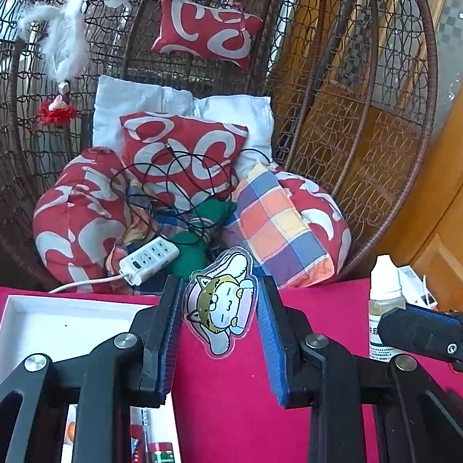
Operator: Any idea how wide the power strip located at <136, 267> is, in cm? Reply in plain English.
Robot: The true width of the power strip located at <136, 267> is 5.8 cm.
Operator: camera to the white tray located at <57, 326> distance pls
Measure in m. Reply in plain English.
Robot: The white tray located at <57, 326> lies at roughly 0.407 m from the camera.
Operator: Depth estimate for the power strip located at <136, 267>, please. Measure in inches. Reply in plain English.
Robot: The power strip located at <136, 267> lies at roughly 20.6 in from the camera.
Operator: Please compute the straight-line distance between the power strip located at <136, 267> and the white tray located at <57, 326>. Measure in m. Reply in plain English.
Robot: The estimated distance from the white tray located at <57, 326> to the power strip located at <136, 267> is 0.181 m.
